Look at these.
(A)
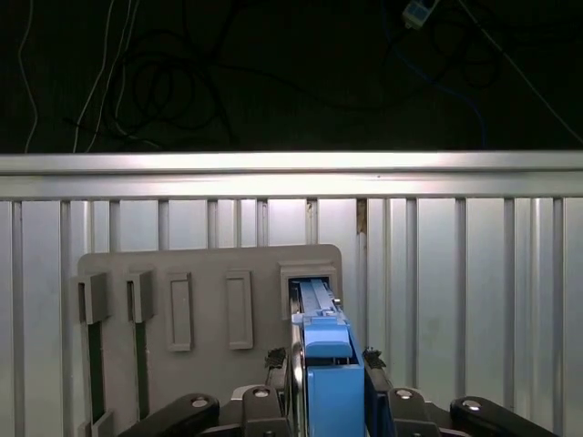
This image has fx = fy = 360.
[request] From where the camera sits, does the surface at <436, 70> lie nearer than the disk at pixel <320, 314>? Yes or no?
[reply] No.
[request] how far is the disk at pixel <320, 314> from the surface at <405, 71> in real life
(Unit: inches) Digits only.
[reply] 45.1
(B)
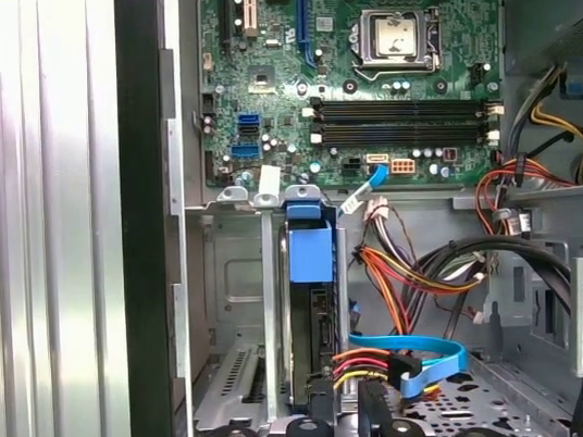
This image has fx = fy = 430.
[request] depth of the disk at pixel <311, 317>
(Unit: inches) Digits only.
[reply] 8.6
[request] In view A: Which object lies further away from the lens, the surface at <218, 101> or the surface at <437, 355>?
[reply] surface at <218, 101>
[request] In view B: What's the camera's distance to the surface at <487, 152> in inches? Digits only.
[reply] 14.1
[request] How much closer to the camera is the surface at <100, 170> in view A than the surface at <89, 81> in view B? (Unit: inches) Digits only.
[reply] 3.6
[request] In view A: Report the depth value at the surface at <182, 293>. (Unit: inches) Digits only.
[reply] 10.7
